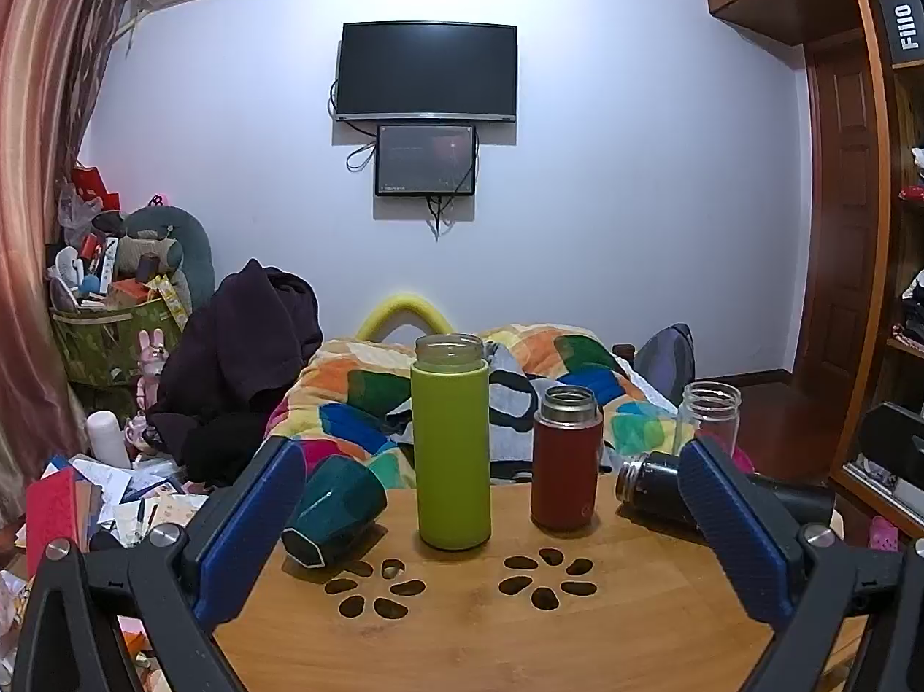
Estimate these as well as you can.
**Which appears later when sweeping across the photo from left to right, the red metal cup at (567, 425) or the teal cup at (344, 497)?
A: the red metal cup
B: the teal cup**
A: the red metal cup

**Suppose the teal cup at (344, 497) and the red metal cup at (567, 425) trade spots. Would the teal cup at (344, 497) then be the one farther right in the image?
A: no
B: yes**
B: yes

